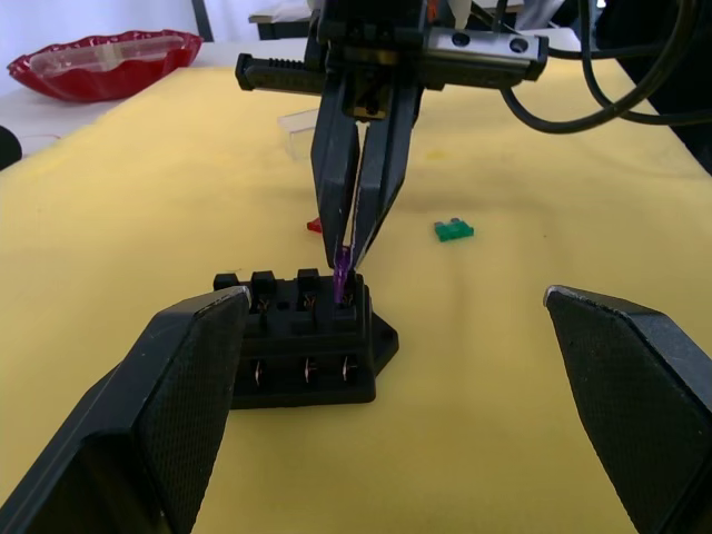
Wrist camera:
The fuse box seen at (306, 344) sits 154 millimeters from the camera.
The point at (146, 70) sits 543 millimeters from the camera.
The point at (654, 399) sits 65 millimeters from the camera.
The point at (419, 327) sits 182 millimeters from the camera.
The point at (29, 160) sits 381 millimeters from the camera.
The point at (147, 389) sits 60 millimeters from the camera.
